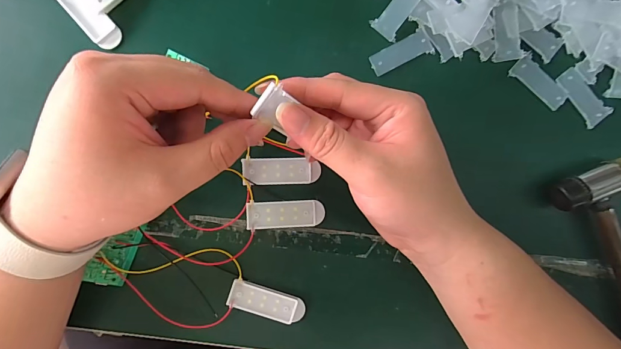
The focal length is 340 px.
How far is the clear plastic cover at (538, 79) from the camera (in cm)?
26.2
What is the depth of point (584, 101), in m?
0.26
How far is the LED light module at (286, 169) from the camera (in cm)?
25.3
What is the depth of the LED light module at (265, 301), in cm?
25.9
